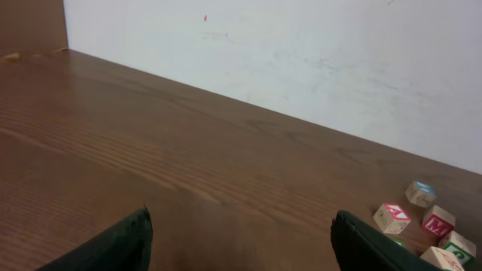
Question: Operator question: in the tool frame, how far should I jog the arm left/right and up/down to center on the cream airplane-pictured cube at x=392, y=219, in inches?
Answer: 8.1 inches right, 7.0 inches down

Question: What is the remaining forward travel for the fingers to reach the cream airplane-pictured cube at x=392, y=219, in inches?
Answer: 7.0 inches

